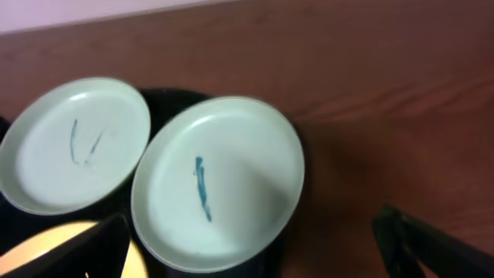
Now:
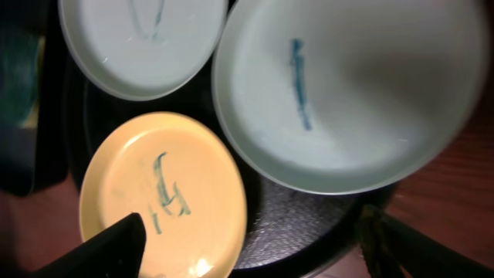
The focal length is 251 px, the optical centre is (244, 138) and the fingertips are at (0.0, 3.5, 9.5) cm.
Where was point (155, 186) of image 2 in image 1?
out of view
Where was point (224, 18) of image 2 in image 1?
[146, 145]
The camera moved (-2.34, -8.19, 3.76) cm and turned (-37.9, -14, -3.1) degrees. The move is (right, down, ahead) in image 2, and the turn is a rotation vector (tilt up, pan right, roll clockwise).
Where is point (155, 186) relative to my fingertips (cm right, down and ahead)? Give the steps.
Same point in image 1: out of view, so can't triangulate
Depth by eye ≈ 25.8 cm
Right of the camera = (x − centre x) × depth / focal length = (155 − 244) × 25.8 / 251 = -9.1 cm
Down from the camera = (y − centre y) × depth / focal length = (186 − 138) × 25.8 / 251 = 4.9 cm
Offset = (right, down, depth) − fingertips = (-9.1, 4.9, 25.8) − (0.0, 3.5, 9.5) = (-9.1, 1.4, 16.3) cm
Would the fingertips close on that exact spot? no
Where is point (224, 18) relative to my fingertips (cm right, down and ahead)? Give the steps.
Same point in image 1: (146, 145)
Lens distortion: small
Without the rotation = (146, 145) rotated by (37.9, 14, 3.1) degrees = (204, -46)
Disparity in y = -46 − 18 = -64 px
Pixels from centre = -46 − 138 = -184 px
Depth = (focal length × move down − pixels from centre × move ahead) / disparity = (251 × (-8.19) − (-184) × 3.76) / (-64) = (-2055.69 − (-691.84)) / (-64) = -1363.85 / (-64) = 21.3 cm
Right of the camera = (x − centre x) × depth / focal length = (224 − 244) × 21.3 / 251 = -1.7 cm
Down from the camera = (y − centre y) × depth / focal length = (18 − 138) × 21.3 / 251 = -10.2 cm
Offset = (right, down, depth) − fingertips = (-1.7, -10.2, 21.3) − (0.0, 3.5, 9.5) = (-1.7, -13.7, 11.8) cm
Would the fingertips close on that exact spot? no
